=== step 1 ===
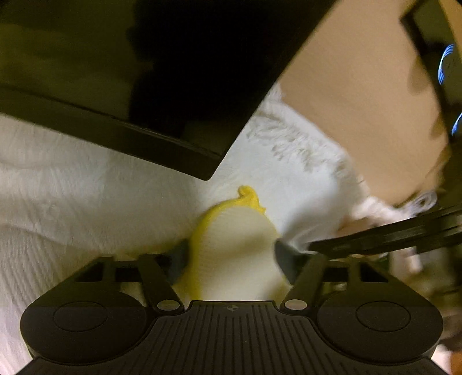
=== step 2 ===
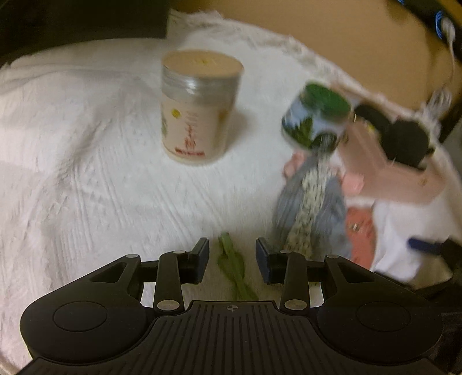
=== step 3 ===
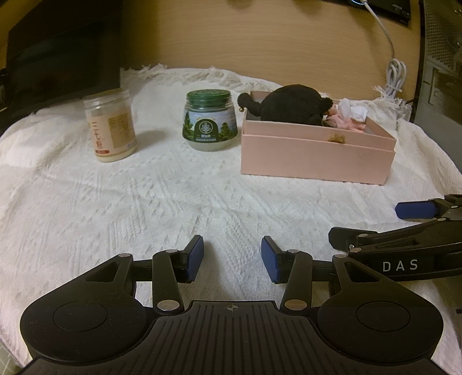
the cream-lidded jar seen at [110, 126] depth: 10.4 in
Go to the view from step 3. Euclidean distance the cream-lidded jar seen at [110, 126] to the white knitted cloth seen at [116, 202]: 5.0 in
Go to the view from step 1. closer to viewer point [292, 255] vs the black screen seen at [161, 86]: the black screen seen at [161, 86]
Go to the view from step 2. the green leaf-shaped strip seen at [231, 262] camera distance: 6.8 in
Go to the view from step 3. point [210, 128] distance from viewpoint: 11.3 in
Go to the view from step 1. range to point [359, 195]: 12.5 in
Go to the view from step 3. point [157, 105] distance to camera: 16.9 in
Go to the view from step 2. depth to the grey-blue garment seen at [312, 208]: 7.1 in
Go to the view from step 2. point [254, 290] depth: 6.3 in
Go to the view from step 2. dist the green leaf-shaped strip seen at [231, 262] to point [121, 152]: 6.6 in
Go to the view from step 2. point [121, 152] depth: 8.6 in
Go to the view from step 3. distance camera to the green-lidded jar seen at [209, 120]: 11.1 in
